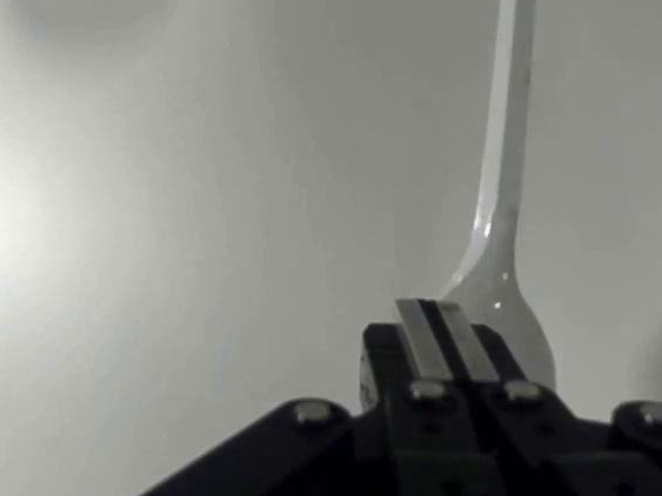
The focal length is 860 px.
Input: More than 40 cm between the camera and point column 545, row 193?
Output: no
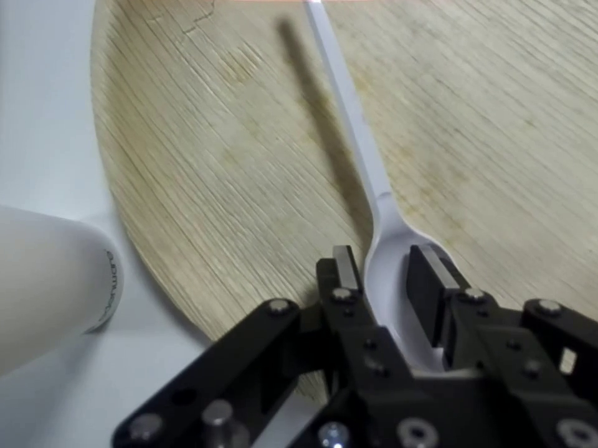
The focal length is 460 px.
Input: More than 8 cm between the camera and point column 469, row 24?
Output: yes
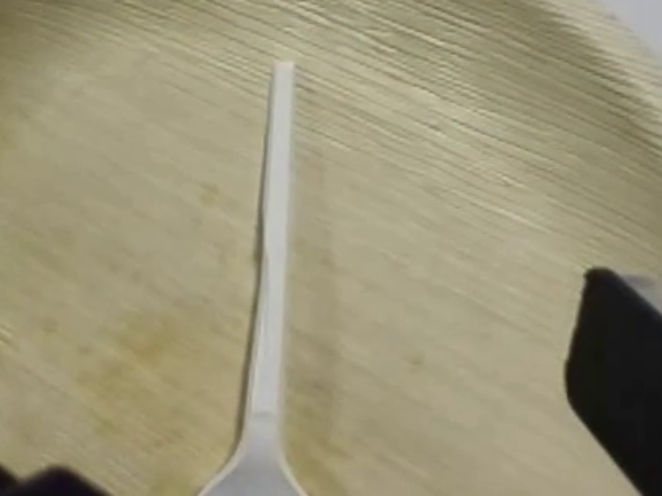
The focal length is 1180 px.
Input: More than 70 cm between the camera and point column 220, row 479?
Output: no
